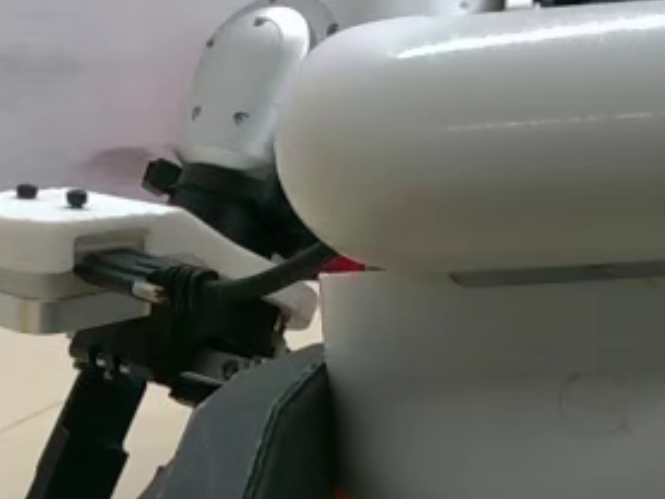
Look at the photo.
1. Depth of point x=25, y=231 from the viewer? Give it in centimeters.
24.1 cm
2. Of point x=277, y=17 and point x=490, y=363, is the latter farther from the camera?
no
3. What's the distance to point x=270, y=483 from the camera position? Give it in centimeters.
7.3 cm
